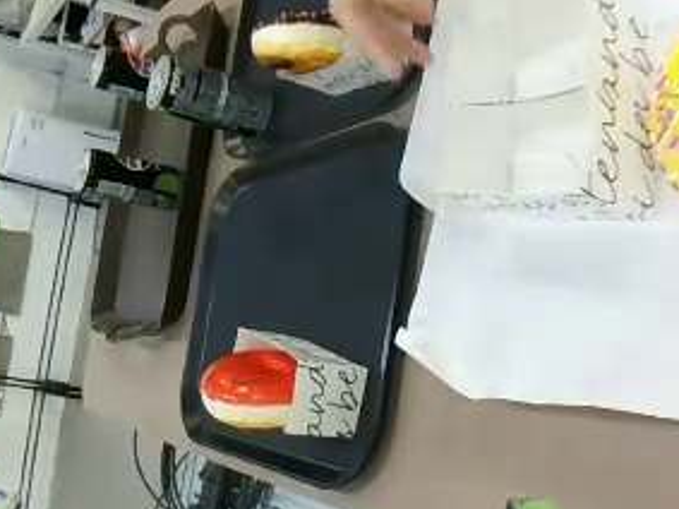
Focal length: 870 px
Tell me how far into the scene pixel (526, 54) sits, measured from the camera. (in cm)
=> 45.0 centimeters.
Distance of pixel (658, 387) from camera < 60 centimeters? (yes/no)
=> Yes.
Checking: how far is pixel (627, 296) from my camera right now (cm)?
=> 40.0 centimeters.
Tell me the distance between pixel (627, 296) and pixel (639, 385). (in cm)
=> 4.8 centimeters.
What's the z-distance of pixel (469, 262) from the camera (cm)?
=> 48.4 centimeters.
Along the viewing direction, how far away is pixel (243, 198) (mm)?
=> 828 millimeters.
